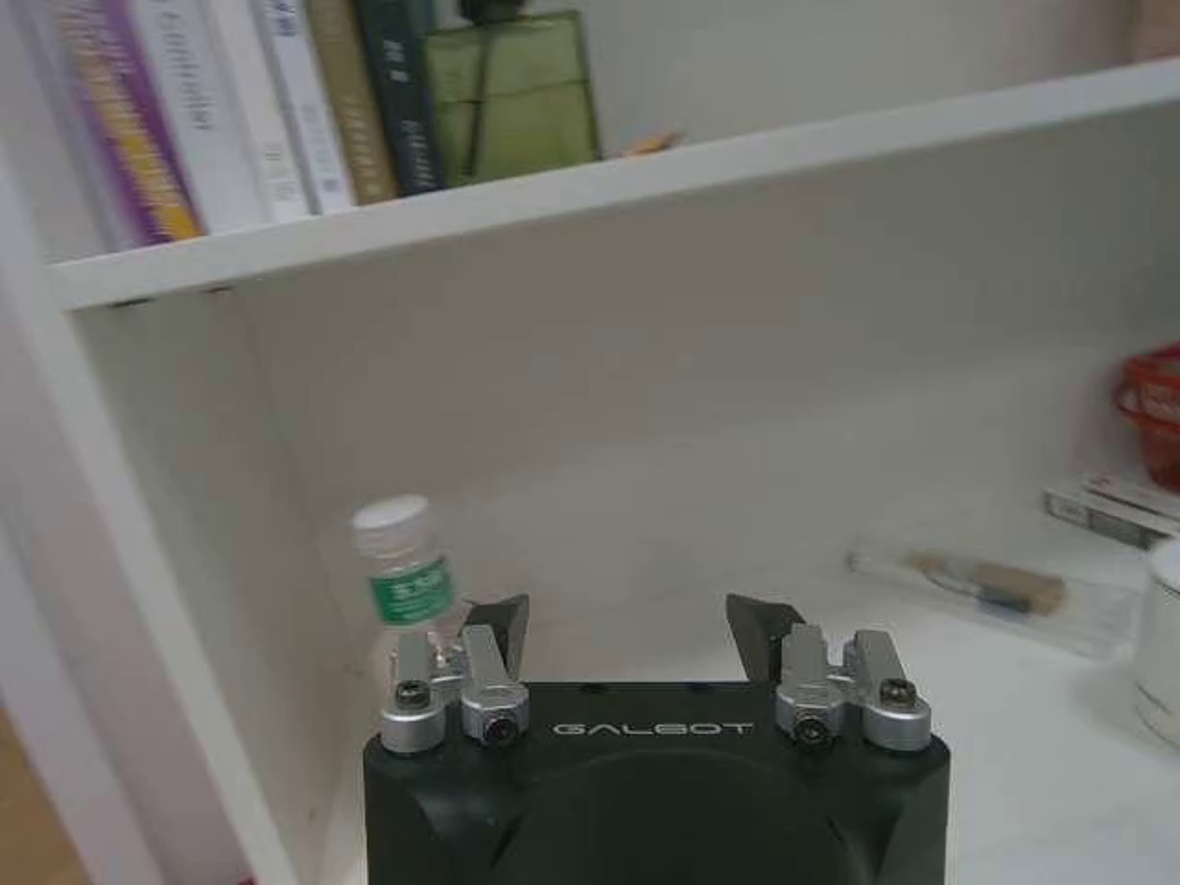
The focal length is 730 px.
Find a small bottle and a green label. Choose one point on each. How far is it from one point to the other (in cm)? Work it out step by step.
Small bottle: at (395, 535), depth ≈ 35.8 cm
Green label: at (412, 598), depth ≈ 36.5 cm
Gap in the image plane ≈ 3.3 cm
Depth gap = 36.5 − 35.8 = 0.7 cm
Total distance = √(gap in the image plane² + depth gap²) = √(3.3² + 0.7²) = 3.4 cm
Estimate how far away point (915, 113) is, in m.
0.329
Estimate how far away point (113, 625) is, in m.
0.568
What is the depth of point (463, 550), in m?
0.596
